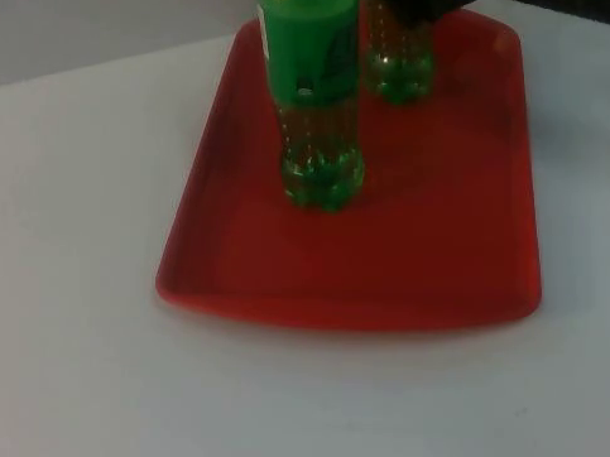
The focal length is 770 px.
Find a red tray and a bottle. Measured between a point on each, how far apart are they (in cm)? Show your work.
Red tray: pixel (431, 251), depth ≈ 54.4 cm
Bottle: pixel (310, 38), depth ≈ 45.8 cm
Gap in the image plane ≈ 14.2 cm
Depth gap = 54.4 - 45.8 = 8.6 cm
Total distance = sqrt(gap in the image plane^2 + depth gap^2) = sqrt(14.2^2 + 8.6^2) = 16.6 cm
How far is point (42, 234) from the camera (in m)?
0.562
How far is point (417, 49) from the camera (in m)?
0.629
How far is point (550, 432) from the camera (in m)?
0.452
